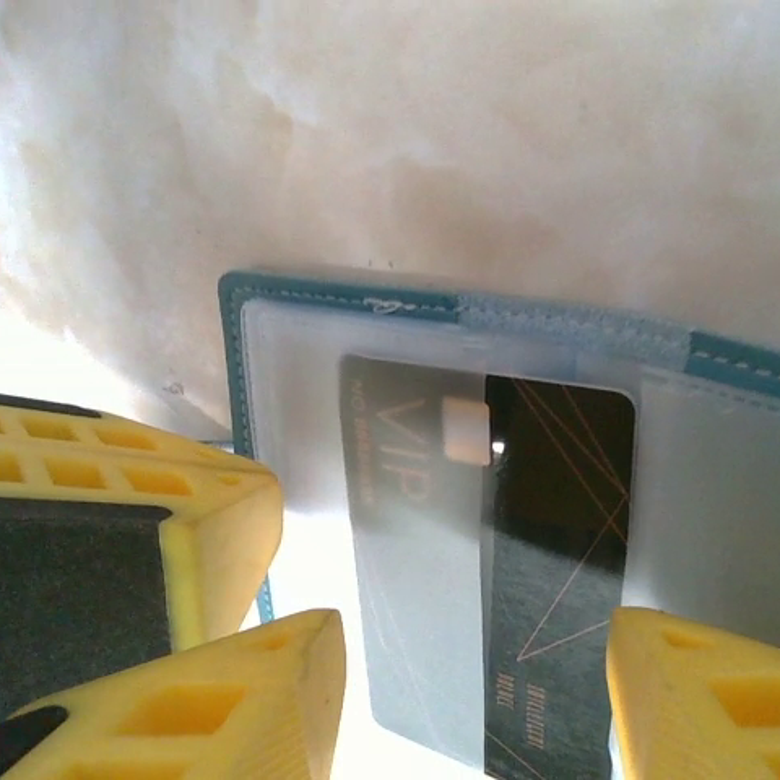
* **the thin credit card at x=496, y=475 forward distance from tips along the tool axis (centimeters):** 2.6
